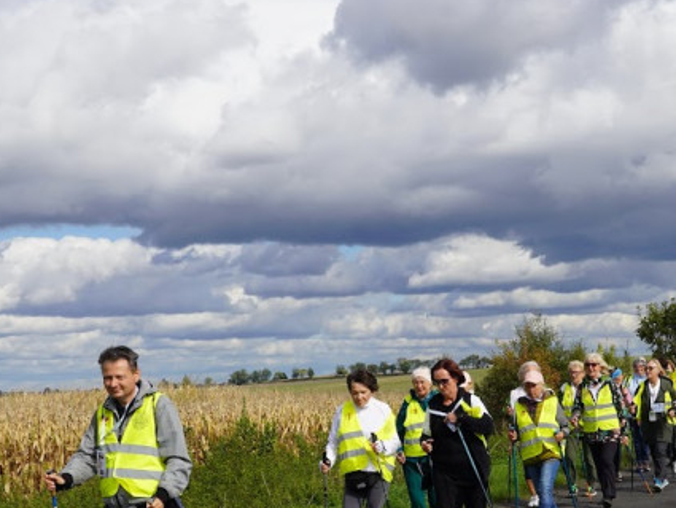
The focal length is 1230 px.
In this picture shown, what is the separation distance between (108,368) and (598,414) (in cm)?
919

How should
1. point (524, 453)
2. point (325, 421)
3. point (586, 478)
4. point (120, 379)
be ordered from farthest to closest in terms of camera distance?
point (325, 421) > point (586, 478) > point (524, 453) > point (120, 379)

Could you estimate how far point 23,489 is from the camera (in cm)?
1830

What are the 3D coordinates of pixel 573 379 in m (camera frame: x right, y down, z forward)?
(3.16, 1.69, 16.24)

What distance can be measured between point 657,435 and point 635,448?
4.40ft

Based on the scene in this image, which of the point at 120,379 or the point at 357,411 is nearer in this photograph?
the point at 120,379

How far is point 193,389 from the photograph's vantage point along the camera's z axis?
1240 inches

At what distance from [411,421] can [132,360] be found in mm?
4546

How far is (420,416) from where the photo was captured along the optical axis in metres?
12.3

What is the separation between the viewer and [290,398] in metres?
29.5

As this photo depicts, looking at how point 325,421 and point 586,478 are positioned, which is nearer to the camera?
point 586,478

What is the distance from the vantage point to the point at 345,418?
432 inches

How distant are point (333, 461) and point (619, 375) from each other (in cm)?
917

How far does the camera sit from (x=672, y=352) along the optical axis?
135ft

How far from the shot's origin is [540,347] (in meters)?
33.7

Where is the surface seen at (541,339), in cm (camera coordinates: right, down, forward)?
(572, 242, 3407)

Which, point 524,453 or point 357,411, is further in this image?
point 524,453

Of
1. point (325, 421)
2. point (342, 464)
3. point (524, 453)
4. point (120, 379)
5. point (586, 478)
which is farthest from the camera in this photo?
point (325, 421)

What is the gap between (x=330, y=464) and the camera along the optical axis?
10718mm

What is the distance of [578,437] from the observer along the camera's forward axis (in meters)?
19.0

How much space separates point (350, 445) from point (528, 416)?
12.4 ft

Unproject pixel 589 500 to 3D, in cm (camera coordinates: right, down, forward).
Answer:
(364, 357, 1739)

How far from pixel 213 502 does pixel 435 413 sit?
7047mm
